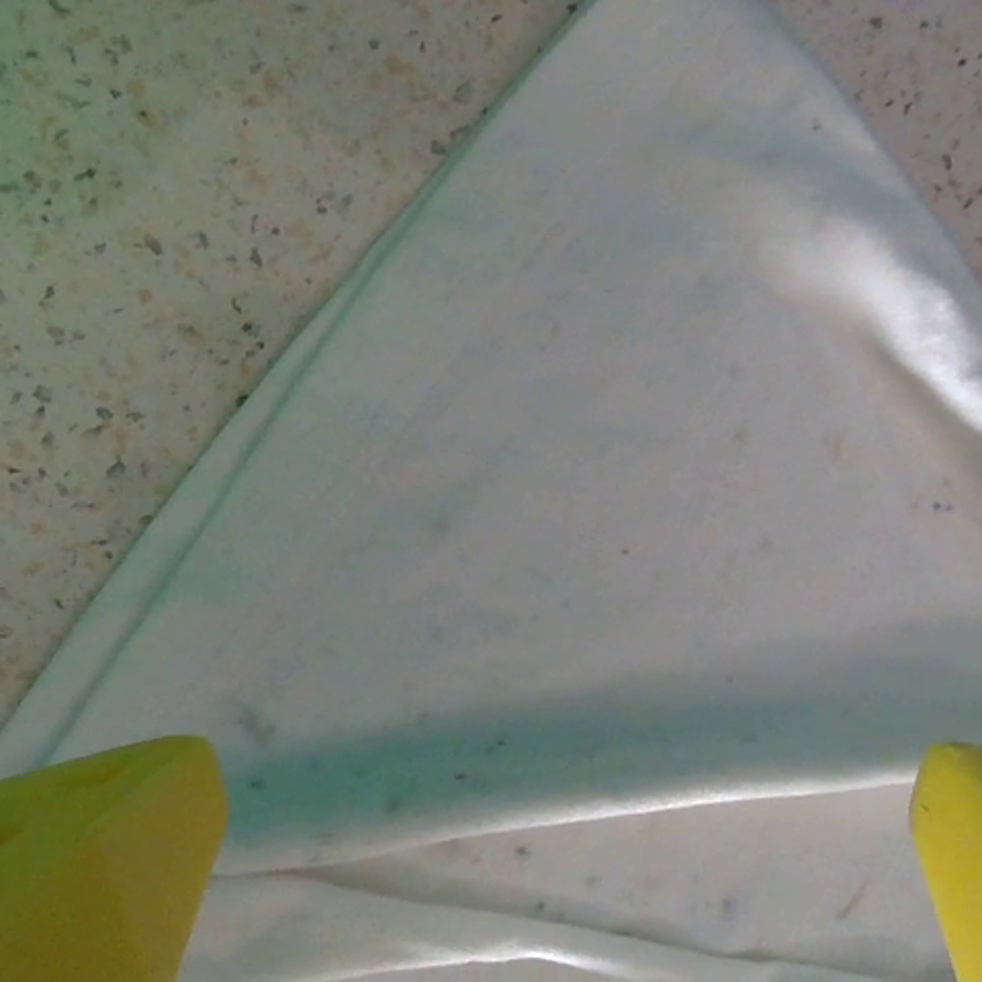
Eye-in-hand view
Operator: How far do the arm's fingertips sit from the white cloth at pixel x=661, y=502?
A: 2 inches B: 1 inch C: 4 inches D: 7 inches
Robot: C: 4 inches
